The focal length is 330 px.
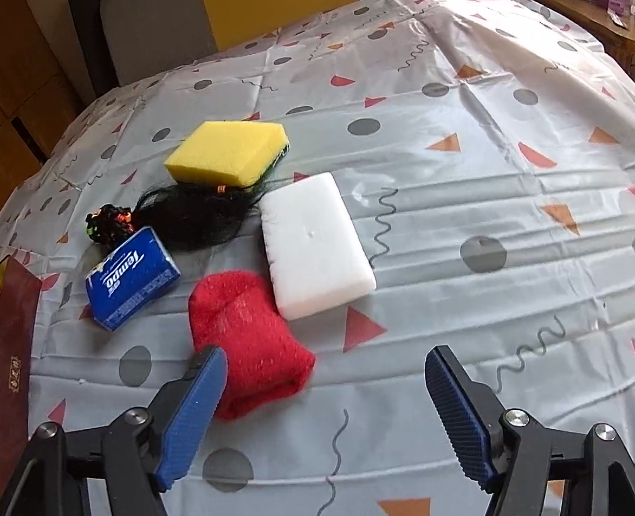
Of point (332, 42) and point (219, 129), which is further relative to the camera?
point (332, 42)

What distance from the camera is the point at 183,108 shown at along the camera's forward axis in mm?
440

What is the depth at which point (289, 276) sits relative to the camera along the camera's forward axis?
0.193 m

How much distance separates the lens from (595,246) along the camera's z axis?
0.556ft

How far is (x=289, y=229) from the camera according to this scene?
0.699ft

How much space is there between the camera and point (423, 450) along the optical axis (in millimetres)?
137

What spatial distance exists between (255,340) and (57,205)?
0.442m

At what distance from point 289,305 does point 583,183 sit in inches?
9.64

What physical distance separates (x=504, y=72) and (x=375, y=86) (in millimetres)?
152

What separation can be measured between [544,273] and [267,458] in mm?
193

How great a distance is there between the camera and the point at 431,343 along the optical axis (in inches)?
6.64

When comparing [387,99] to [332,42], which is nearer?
[387,99]

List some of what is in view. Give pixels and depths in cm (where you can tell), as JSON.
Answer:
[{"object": "blue Tempo tissue pack", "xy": [131, 276], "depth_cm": 21.2}, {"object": "yellow sponge", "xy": [230, 152], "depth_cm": 26.7}, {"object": "counter", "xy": [544, 163], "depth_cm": 21.9}, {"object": "white foam block", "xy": [317, 244], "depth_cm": 20.1}, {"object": "small coloured tie", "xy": [221, 188]}]

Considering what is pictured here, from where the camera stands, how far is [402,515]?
11.9 cm

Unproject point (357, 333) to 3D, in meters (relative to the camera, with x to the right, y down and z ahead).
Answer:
(0.023, 0.042, 0.183)

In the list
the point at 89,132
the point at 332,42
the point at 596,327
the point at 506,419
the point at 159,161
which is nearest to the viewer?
the point at 506,419

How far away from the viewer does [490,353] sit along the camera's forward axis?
0.156 m

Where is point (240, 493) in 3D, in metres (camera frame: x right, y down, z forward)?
(-0.041, 0.124, 0.140)
